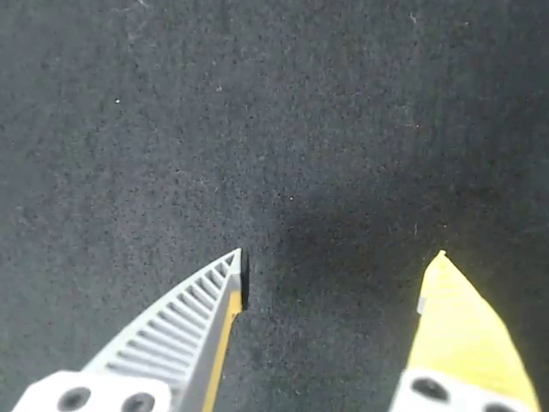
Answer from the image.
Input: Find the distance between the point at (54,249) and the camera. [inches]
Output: The camera is 6.1in from the point at (54,249).
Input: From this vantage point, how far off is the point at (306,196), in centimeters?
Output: 14.4cm or so.
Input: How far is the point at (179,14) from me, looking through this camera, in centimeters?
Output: Close to 14.5cm.
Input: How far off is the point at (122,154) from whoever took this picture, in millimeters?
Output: Somewhere near 150mm.
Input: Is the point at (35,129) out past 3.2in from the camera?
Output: Yes.
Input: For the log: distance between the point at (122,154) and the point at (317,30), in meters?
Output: Estimated: 0.086m.
